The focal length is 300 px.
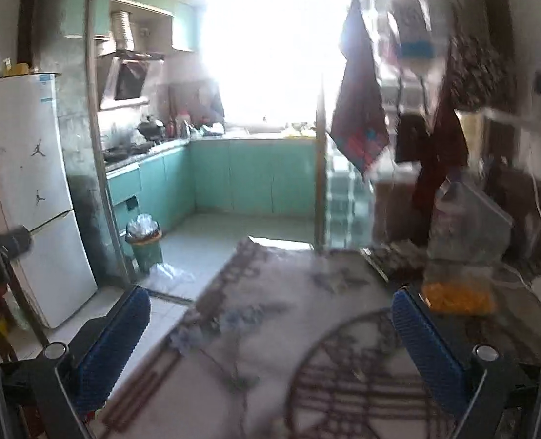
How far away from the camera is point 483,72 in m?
0.690

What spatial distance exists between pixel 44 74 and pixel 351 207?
176.7cm

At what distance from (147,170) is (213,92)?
1391mm

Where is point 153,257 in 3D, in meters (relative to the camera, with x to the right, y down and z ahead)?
(-0.828, 0.273, 2.018)

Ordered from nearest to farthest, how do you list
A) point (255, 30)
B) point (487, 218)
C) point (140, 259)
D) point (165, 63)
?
point (487, 218)
point (140, 259)
point (255, 30)
point (165, 63)

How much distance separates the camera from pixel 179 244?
244.1cm

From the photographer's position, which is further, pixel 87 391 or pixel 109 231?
pixel 109 231

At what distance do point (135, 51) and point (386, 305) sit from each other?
2722 mm

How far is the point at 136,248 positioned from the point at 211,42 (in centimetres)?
240.6

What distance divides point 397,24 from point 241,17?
2.529 m

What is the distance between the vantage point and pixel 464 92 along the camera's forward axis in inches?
29.03

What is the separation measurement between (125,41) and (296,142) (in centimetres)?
182.1

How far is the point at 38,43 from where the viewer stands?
134.6 cm

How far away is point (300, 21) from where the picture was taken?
8.255 feet

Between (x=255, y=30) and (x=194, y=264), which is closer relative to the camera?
(x=194, y=264)

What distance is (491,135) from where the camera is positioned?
90.1 centimetres

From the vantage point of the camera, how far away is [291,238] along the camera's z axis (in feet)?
8.114

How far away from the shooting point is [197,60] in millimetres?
3029

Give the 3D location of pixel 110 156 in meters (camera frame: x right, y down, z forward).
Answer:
(-1.189, -0.456, 1.969)

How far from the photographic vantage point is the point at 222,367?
421mm

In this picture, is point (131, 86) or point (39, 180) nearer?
point (39, 180)

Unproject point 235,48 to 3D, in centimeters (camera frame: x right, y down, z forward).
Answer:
(-38.3, -184.2, 286.2)

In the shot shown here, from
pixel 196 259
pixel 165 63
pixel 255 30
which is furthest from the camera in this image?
pixel 165 63
